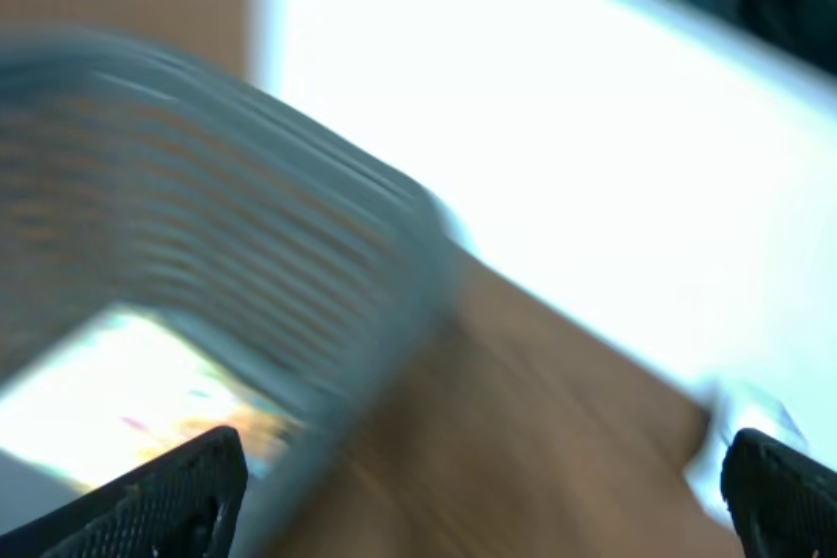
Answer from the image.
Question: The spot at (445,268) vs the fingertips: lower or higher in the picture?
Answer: higher

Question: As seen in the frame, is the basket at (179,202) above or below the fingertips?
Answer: above

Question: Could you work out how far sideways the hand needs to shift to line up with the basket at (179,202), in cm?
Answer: left 22.7

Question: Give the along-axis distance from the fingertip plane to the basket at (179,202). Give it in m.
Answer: 0.292

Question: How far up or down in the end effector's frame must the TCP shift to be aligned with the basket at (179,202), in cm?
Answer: down 4.1

